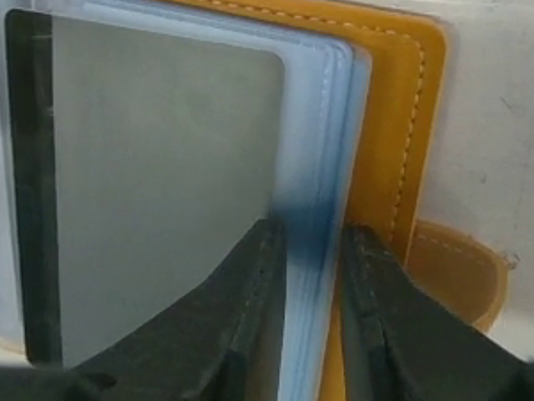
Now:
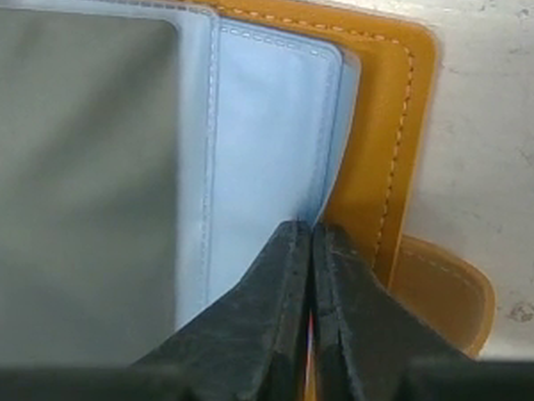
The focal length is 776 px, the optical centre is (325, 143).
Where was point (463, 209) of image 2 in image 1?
[448, 159]
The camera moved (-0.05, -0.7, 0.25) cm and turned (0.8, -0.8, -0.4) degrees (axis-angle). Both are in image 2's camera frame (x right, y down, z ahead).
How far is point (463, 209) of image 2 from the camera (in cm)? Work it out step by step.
Match in image 1: (448, 159)
Lens distortion: small
Without the rotation = (448, 159) rotated by (-0.8, 0.8, 0.4) degrees = (459, 171)
Disparity in y = 171 − 209 = -38 px
Pixels from centre = 171 − 143 = 28 px
Depth = (focal length × move down − pixels from centre × move ahead) ÷ disparity = (776 × (-0.7) − 28 × 0.25) ÷ (-38) = (-543.2 − 7) ÷ (-38) = -550.2 ÷ (-38) = 14.5 cm
